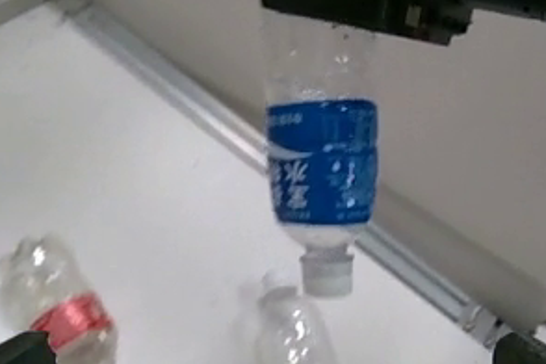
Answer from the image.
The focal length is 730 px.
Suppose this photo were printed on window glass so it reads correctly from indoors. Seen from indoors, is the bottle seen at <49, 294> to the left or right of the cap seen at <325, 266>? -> Left.
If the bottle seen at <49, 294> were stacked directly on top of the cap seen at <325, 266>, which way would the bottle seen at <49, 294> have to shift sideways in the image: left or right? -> Right.
